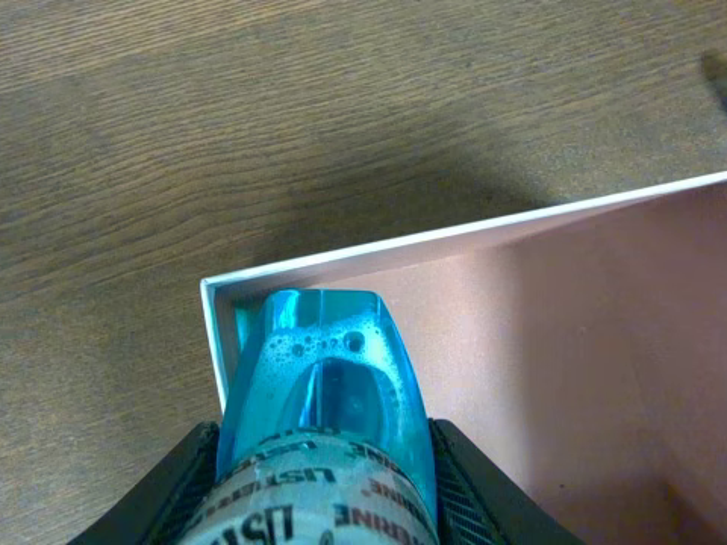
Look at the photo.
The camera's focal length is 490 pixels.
Comparing how far the surface at [580, 294] and the surface at [380, 504] are from the camera, the nearer is the surface at [380, 504].
The surface at [85, 450] lies at a distance from the surface at [386, 162] of about 199 mm.
The camera is separated from the surface at [85, 450] by 215 mm.
The surface at [523, 330] appears at a camera distance of 254 mm.
The distance between the lens and the surface at [70, 429] is 215 mm.
The z-distance from the camera to the surface at [530, 99] is 271 mm.
The depth of the surface at [386, 162] is 253 mm.
